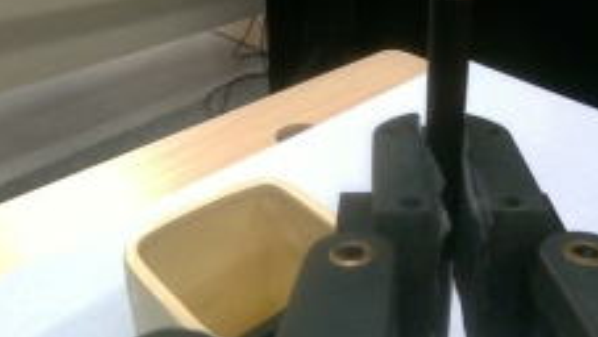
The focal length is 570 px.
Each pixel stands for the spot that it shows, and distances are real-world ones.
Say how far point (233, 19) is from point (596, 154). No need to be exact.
151 cm
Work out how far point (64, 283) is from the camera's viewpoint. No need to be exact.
38 cm
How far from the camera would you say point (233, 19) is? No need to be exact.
185 cm
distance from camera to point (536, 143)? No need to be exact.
51 cm
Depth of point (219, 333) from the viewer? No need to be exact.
30 cm
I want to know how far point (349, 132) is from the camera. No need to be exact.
53 cm
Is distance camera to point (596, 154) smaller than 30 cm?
No
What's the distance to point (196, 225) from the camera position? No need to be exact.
26 cm
